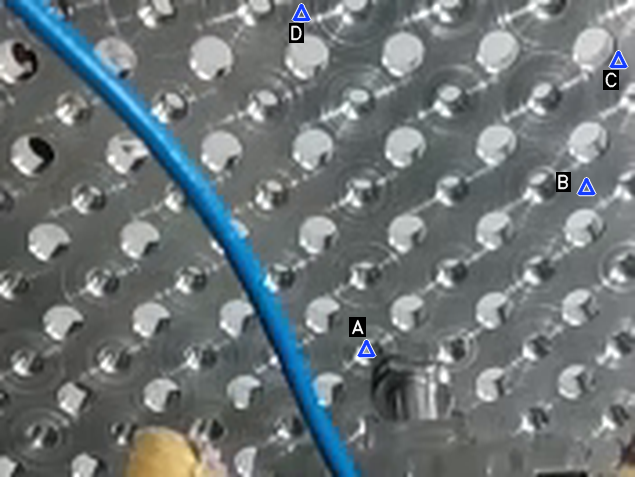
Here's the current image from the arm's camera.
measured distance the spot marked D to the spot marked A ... 7.9cm
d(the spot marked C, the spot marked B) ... 2.8cm
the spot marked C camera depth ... 22.8cm
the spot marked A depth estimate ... 25.6cm
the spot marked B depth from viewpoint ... 23.8cm
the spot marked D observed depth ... 22.8cm
